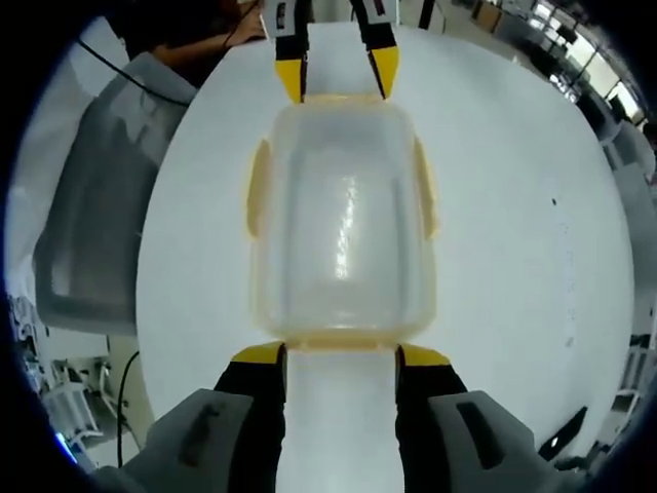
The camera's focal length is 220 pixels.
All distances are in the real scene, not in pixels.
Work out how far the spot at pixel (356, 150) is from the spot at pixel (520, 259).
218 millimetres.
Find the distance between the spot at pixel (427, 298) and the spot at pixel (260, 325).
151 millimetres.
What distance is there between the spot at pixel (190, 302) and the spot at pixel (494, 286)?
311 millimetres.
Find out if the spot at pixel (190, 302) is farther than 100 millimetres from the camera
Answer yes or no.
Yes.
How far away from the viewer does the spot at pixel (356, 150) sit?
207 millimetres.
Distance of the spot at pixel (493, 297) from the lens?
173 millimetres.
